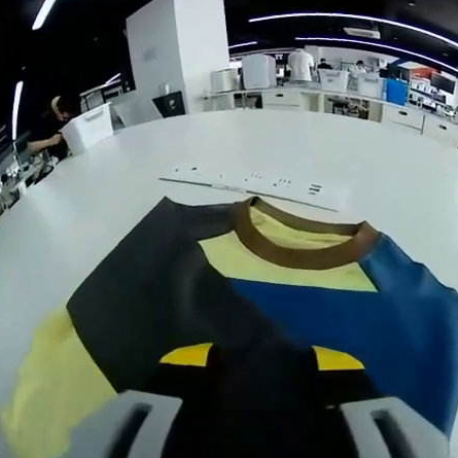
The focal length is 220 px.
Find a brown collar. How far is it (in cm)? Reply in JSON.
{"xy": [349, 251], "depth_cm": 17.4}
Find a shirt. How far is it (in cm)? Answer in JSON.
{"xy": [302, 63], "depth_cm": 279.4}
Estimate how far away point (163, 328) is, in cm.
13.4
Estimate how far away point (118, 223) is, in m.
0.247
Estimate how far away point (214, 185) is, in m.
0.286
